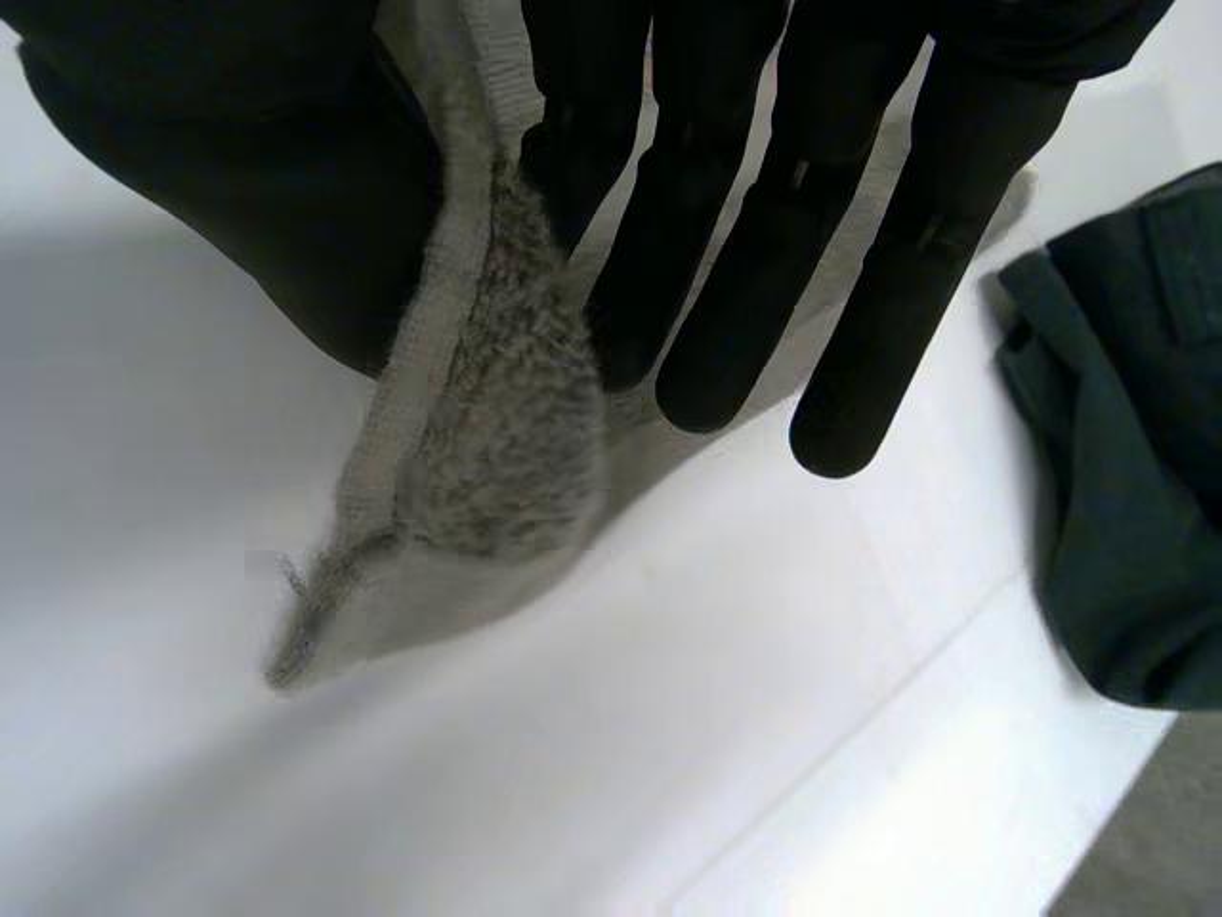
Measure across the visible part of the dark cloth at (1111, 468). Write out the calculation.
Real size ≈ 19.1 cm
Endpoints: (1111, 214), (1111, 696)
Size in the image = 696 − 214 = 482 px
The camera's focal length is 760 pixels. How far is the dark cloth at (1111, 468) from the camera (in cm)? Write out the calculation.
Depth = focal length × real size ÷ size in the image = 760 × 19.1 ÷ 482 = 30.1 cm
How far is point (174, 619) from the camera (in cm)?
15.9
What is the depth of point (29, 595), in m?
0.146
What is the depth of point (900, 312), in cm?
12.1
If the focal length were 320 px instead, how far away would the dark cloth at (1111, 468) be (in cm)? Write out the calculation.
Depth = focal length × real size ÷ size in the image = 320 × 19.1 ÷ 482 = 12.7 cm
